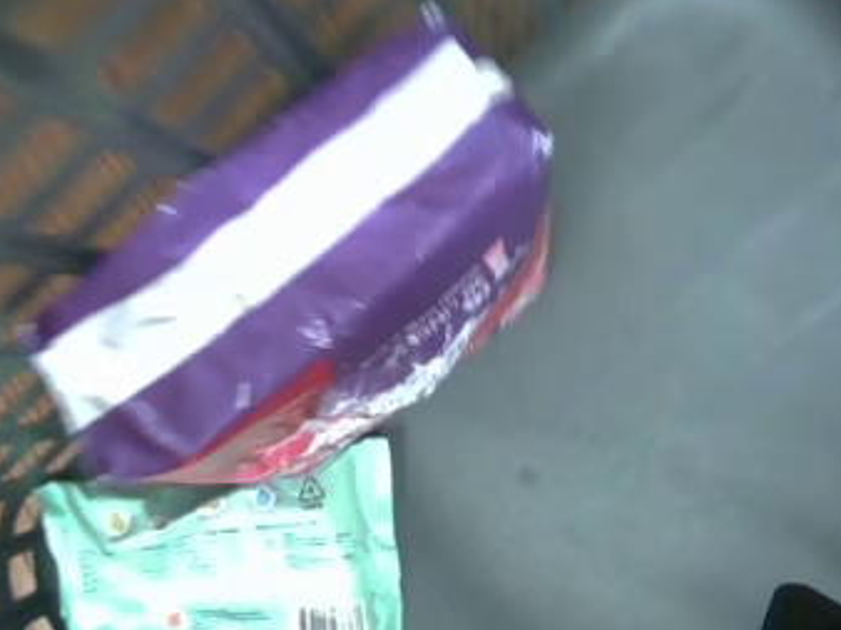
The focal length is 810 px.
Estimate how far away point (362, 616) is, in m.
0.29
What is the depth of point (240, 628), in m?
0.29
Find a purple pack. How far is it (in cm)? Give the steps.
Pixel: (332, 265)
Opposite edges: (84, 442), (539, 124)
Size in pixels = √((539 − 84)² + (442 − 124)²) = 555 px
Actual size ≈ 12.5 cm
Distance from the camera = focal length × actual size / size in pixels = 810 × 12.5 / 555 = 18.2 cm
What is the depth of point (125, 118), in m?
0.16
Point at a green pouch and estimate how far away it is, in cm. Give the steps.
Pixel: (262, 578)
Opposite edges: (63, 602), (396, 555)
Size in pixels = √((396 − 63)² + (602 − 555)²) = 336 px
Actual size ≈ 12.2 cm
Distance from the camera = focal length × actual size / size in pixels = 810 × 12.2 / 336 = 29.4 cm
